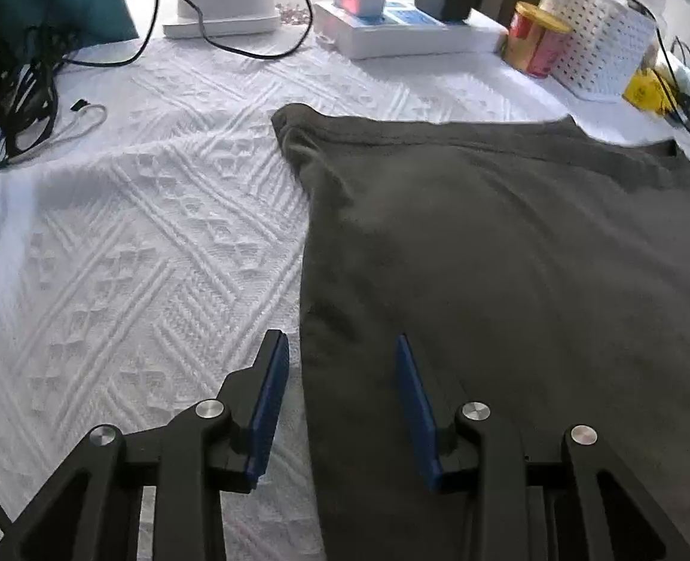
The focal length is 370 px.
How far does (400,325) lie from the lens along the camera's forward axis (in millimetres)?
130

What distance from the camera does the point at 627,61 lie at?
0.233 metres

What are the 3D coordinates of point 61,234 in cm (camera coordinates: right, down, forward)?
(-12.6, -1.7, 12.8)

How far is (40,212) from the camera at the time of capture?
13.0 cm

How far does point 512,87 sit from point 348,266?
0.767ft

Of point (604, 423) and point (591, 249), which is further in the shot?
point (591, 249)

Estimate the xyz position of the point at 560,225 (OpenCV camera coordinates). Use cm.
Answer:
(11.4, -2.7, 16.9)

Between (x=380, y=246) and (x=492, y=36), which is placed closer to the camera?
(x=380, y=246)

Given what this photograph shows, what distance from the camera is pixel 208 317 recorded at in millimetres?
127

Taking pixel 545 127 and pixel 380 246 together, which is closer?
pixel 380 246

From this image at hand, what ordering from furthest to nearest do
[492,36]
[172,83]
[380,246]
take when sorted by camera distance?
[492,36], [172,83], [380,246]

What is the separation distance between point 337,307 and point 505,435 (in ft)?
0.245

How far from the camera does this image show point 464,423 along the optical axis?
7.7cm

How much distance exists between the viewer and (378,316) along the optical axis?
0.130 meters

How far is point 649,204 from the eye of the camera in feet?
0.650

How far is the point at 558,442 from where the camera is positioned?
0.072 metres

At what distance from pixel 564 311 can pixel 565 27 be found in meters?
0.274

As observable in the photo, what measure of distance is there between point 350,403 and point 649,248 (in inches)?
8.19

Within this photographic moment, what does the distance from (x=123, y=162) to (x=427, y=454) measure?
6.82 inches

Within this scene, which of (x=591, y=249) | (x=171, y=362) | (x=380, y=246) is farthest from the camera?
(x=591, y=249)

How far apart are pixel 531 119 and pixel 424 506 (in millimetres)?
255

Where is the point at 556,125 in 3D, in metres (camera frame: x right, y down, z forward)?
(0.143, -0.101, 0.202)

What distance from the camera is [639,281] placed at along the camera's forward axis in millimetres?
160
